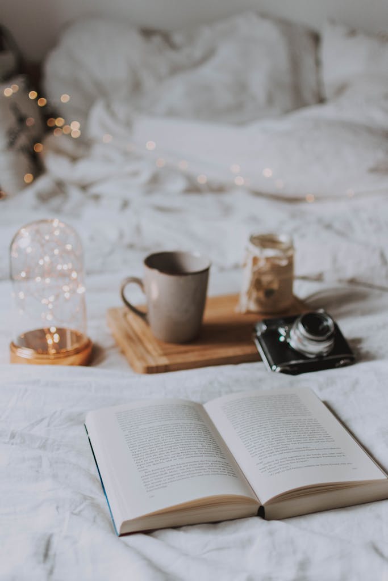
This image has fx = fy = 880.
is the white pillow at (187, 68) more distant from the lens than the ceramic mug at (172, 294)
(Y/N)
Y
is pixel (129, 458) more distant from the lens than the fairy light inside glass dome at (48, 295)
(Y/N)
N
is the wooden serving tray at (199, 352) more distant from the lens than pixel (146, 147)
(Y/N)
N
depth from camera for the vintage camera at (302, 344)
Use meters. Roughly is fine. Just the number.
1.03
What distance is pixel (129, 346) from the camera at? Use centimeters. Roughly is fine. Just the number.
107
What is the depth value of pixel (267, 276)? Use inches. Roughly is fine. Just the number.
44
